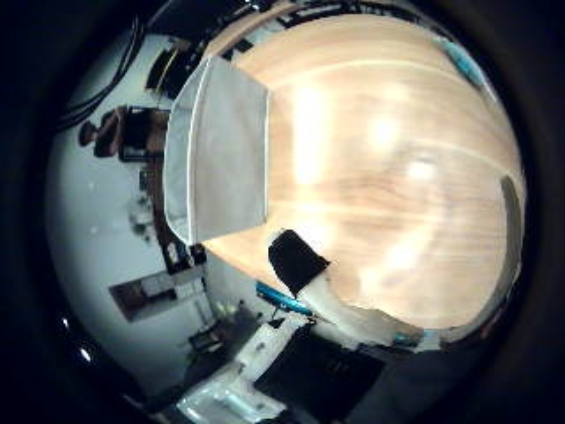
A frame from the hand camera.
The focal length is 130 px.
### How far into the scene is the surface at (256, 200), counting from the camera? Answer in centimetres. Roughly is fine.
~25 cm

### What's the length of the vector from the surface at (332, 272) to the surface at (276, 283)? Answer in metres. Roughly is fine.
~0.15 m

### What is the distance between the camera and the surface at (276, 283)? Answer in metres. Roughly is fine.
~0.29 m

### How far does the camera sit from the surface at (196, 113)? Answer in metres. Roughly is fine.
~0.14 m

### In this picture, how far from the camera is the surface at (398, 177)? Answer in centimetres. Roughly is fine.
~14 cm

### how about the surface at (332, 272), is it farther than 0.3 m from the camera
No

